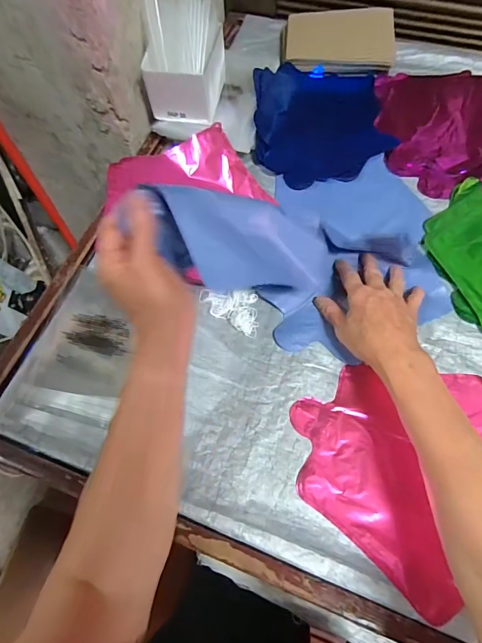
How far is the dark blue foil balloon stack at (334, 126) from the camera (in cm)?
61.9
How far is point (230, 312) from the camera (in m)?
0.480
